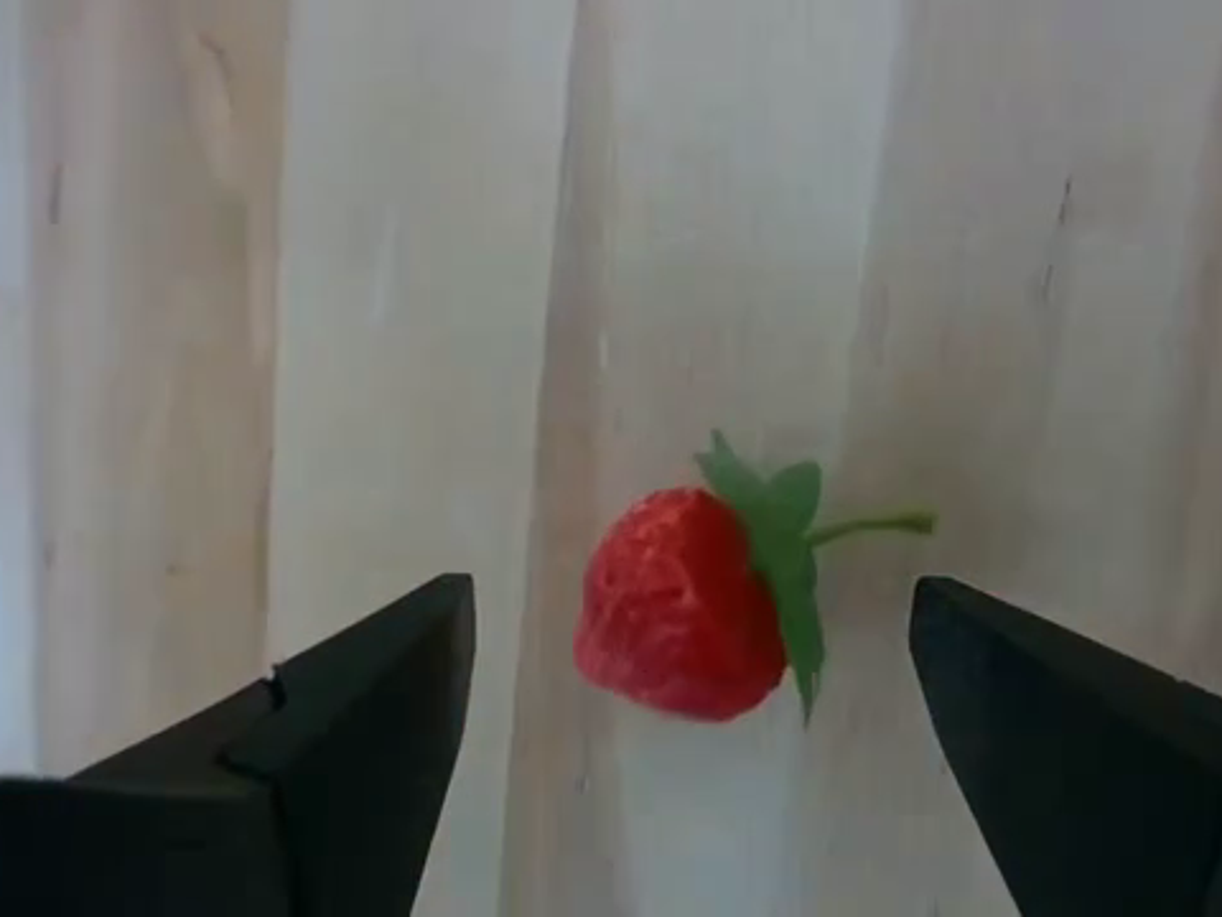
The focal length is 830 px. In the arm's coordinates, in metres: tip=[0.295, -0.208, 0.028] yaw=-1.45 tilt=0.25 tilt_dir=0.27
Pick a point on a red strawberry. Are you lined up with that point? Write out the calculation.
Red strawberry: pixel (678, 645)
Going straight down, the gripper lands at: (693, 588)
Offset right in the image ≈ -0.002 m
Offset up in the image ≈ -0.008 m
Image right, in the arm's axes = (cos(yaw), sin(yaw)) = (cos(-1.45), sin(-1.45)) = (0.121, -0.993)
Image up, in the arm's axes = (-sin(yaw), cos(yaw)) = (0.993, 0.121)
Move = offset right * image right + offset up * image up = -0.002 * (0.121, -0.993) + (-0.008) * (0.993, 0.121) = (-0.008, 0.001) m
Goal = tip + move = (0.295, -0.208) + (-0.008, 0.001) = (0.287, -0.207) m
Distance to move = sqrt((-0.008)^2 + 0.001^2) = 0.008 m
Lined up (within 0.02 m)? 0.008 < 0.02, so yes
